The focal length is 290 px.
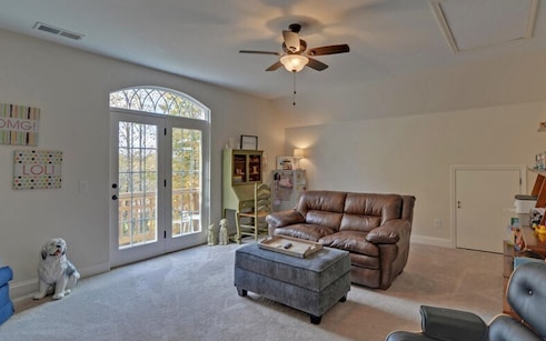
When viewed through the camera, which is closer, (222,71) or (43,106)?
(43,106)

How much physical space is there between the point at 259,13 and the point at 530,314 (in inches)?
113

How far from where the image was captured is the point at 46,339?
8.06ft

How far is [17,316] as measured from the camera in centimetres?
284

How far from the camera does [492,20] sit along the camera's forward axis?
268 cm

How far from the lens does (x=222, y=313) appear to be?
110 inches

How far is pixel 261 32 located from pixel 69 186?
9.55 ft

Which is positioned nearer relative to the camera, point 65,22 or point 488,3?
point 488,3

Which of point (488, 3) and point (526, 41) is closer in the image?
point (488, 3)

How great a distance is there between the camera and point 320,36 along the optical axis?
10.2ft

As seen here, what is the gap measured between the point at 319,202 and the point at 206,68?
2.65 metres

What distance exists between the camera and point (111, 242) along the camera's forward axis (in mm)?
4058

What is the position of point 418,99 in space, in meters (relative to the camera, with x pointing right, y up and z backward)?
(2.42, 1.18, -4.64)

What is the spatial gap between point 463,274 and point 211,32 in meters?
4.11

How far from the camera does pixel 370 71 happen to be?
430 centimetres

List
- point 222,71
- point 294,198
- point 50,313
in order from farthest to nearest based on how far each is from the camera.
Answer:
1. point 294,198
2. point 222,71
3. point 50,313

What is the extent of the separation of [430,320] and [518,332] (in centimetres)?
40

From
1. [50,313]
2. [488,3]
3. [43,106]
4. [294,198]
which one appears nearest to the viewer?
[488,3]

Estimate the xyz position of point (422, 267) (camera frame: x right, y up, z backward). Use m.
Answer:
(2.02, -1.30, -3.85)

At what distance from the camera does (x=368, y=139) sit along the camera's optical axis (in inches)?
214

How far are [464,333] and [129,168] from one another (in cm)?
418

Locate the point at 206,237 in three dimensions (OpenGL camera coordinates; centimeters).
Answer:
(-116, -117, -523)

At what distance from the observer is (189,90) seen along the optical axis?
484 centimetres
